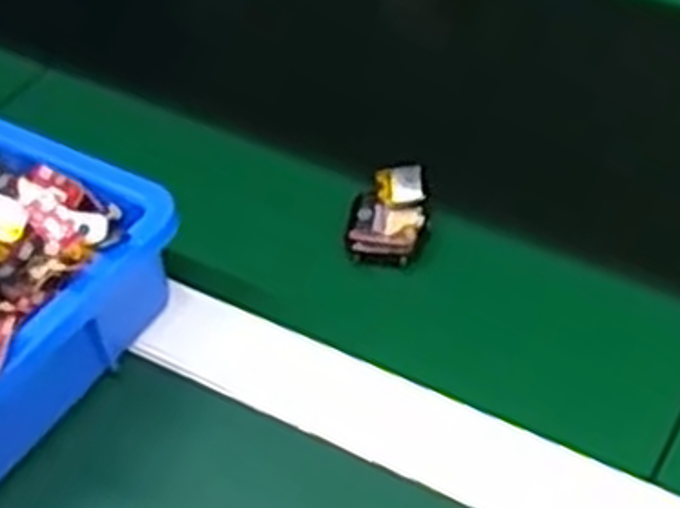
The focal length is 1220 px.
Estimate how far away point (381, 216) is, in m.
0.588
